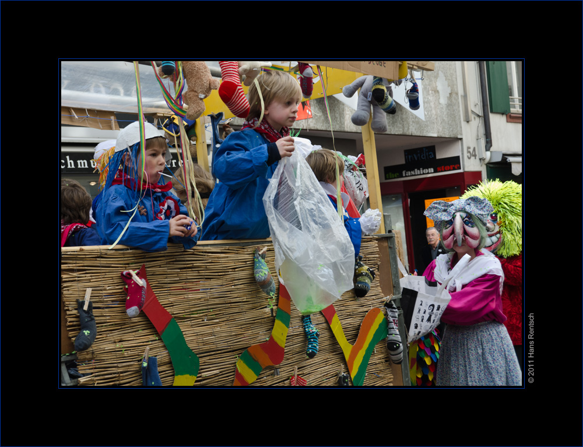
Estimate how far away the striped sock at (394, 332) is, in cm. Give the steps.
Edge pixels: (388, 301), (397, 364)
Physical size: about 33.8 cm
Size in pixels = sqrt((397 - 388)^2 + (364 - 301)^2) = 64 px
Focal length: about 540 px
Depth = focal length * physical size / size in pixels = 540 * 33.8 / 64 = 285.2 cm
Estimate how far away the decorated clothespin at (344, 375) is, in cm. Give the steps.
Edge pixels: (342, 364), (342, 386)
Physical size: about 10.8 cm
Size in pixels = 386 - 364 = 22 px
Depth = focal length * physical size / size in pixels = 540 * 10.8 / 22 = 265.1 cm
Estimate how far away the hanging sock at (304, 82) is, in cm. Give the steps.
Edge pixels: (304, 62), (307, 98)
Physical size: about 21.6 cm
Size in pixels = sqrt((307 - 304)^2 + (98 - 62)^2) = 36 px
Depth = focal length * physical size / size in pixels = 540 * 21.6 / 36 = 324.0 cm
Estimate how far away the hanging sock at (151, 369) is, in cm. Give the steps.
Edge pixels: (150, 356), (152, 385)
Physical size: about 10.5 cm
Size in pixels = sqrt((152 - 150)^2 + (385 - 356)^2) = 29 px
Depth = focal length * physical size / size in pixels = 540 * 10.5 / 29 = 195.5 cm
